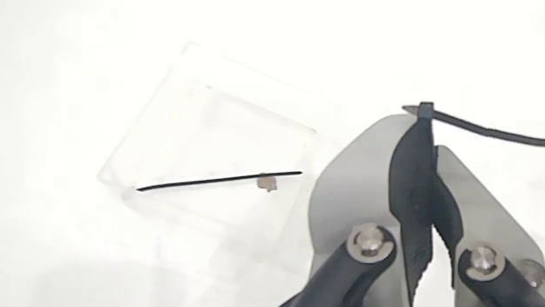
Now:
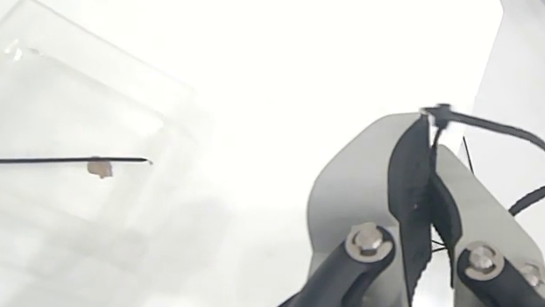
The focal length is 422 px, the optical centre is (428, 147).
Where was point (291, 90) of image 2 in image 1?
[432, 90]
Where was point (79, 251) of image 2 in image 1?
[253, 258]
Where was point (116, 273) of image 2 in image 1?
[284, 278]
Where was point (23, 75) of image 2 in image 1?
[202, 109]
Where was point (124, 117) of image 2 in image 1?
[282, 135]
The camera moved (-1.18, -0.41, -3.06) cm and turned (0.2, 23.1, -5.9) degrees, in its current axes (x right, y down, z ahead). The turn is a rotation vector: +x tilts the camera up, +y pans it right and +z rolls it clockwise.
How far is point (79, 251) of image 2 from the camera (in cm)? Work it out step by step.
In image 1: (253, 258)
Lens distortion: too large to triangulate
Depth ~ 21.4 cm
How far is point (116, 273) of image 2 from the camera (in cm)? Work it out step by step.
In image 1: (284, 278)
Lens distortion: too large to triangulate
Depth ~ 22.3 cm
